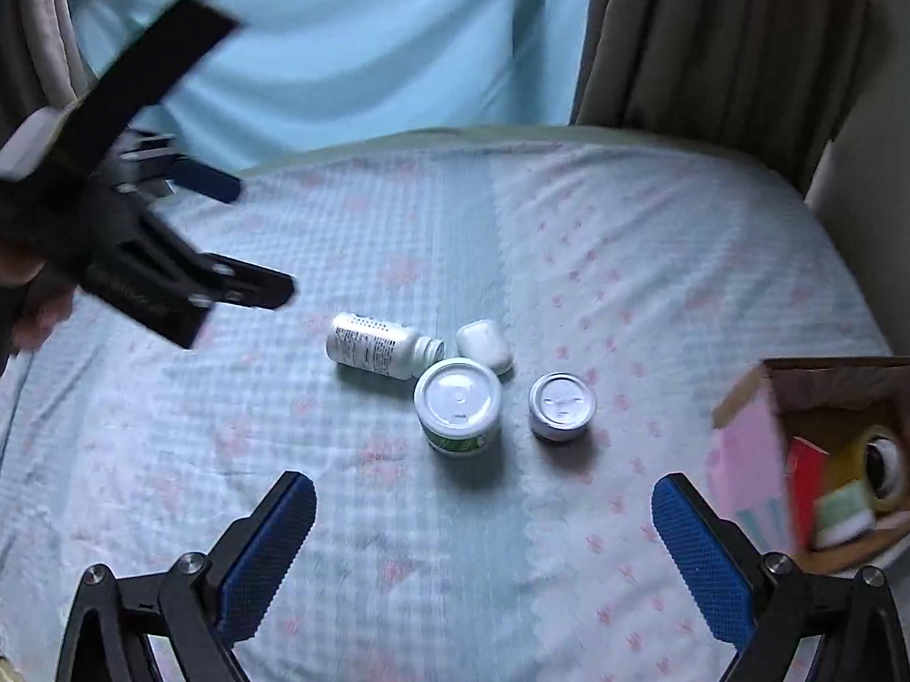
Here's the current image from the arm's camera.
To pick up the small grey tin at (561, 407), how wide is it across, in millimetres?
54 mm
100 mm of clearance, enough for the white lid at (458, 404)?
yes
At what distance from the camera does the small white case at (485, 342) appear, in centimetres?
37.2 cm
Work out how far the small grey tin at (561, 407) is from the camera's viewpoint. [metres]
0.314 m
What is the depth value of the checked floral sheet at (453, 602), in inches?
10.7 in
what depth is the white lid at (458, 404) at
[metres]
0.308 m
